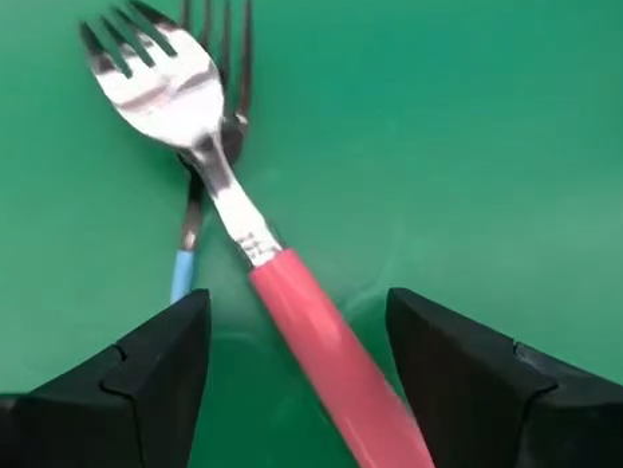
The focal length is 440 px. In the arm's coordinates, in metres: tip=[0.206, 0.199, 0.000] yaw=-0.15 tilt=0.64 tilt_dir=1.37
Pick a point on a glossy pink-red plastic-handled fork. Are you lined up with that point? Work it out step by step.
Glossy pink-red plastic-handled fork: pixel (244, 236)
Where the gripper would land, going straight down: (300, 309)
Error right in the image ≈ -0.014 m
Error up in the image ≈ 0.017 m
Image right, in the arm's axes = (cos(yaw), sin(yaw)) = (cos(-0.15), sin(-0.15)) = (0.989, -0.149)
Image up, in the arm's axes = (-sin(yaw), cos(yaw)) = (0.149, 0.989)
Move = error right × image right + error up × image up = -0.014 × (0.989, -0.149) + 0.017 × (0.149, 0.989) = (-0.011, 0.019) m
Target = tip + move = (0.206, 0.199) + (-0.011, 0.019) = (0.195, 0.218) m
Distance to move = √((-0.011)² + 0.019²) = 0.022 m
Lined up (within 0.02 m)? 0.022 ≥ 0.02, so no
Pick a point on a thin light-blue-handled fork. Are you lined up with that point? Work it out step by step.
Thin light-blue-handled fork: pixel (192, 229)
Where the gripper would land, going straight down: (300, 309)
Error right in the image ≈ -0.027 m
Error up in the image ≈ 0.020 m
Image right, in the arm's axes = (cos(yaw), sin(yaw)) = (cos(-0.15), sin(-0.15)) = (0.989, -0.149)
Image up, in the arm's axes = (-sin(yaw), cos(yaw)) = (0.149, 0.989)
Move = error right × image right + error up × image up = -0.027 × (0.989, -0.149) + 0.020 × (0.149, 0.989) = (-0.024, 0.024) m
Target = tip + move = (0.206, 0.199) + (-0.024, 0.024) = (0.182, 0.223) m
Distance to move = √((-0.024)² + 0.024²) = 0.034 m
Lined up (within 0.02 m)? 0.034 ≥ 0.02, so no
